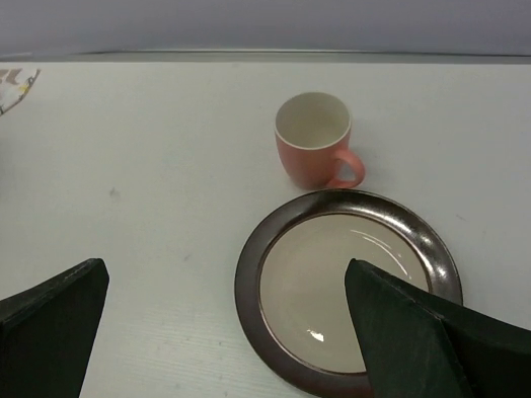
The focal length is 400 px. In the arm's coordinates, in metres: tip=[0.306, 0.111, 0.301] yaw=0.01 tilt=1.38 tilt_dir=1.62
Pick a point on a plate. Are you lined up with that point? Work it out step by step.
Plate: at (298, 253)
Going straight down, the gripper lands at: (283, 372)
Offset right in the image ≈ 0.024 m
Offset up in the image ≈ 0.131 m
Image right, in the arm's axes = (cos(yaw), sin(yaw)) = (cos(0.01), sin(0.01)) = (1.000, 0.010)
Image up, in the arm's axes = (-sin(yaw), cos(yaw)) = (-0.010, 1.000)
Move = offset right × image right + offset up × image up = 0.024 × (1.000, 0.010) + 0.131 × (-0.010, 1.000) = (0.023, 0.131) m
New position = tip + move = (0.306, 0.111) + (0.023, 0.131) = (0.329, 0.242) m
Distance to move = √(0.023² + 0.131²) = 0.133 m
Lined up (within 0.02 m)? 0.133 ≥ 0.02, so no
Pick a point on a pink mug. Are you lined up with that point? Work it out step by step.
Pink mug: at (313, 121)
Going straight down, the gripper lands at: (283, 372)
Offset right in the image ≈ 0.057 m
Offset up in the image ≈ 0.265 m
Image right, in the arm's axes = (cos(yaw), sin(yaw)) = (cos(0.01), sin(0.01)) = (1.000, 0.010)
Image up, in the arm's axes = (-sin(yaw), cos(yaw)) = (-0.010, 1.000)
Move = offset right × image right + offset up × image up = 0.057 × (1.000, 0.010) + 0.265 × (-0.010, 1.000) = (0.054, 0.266) m
New position = tip + move = (0.306, 0.111) + (0.054, 0.266) = (0.360, 0.377) m
Distance to move = √(0.054² + 0.266²) = 0.271 m
Lined up (within 0.02 m)? 0.271 ≥ 0.02, so no
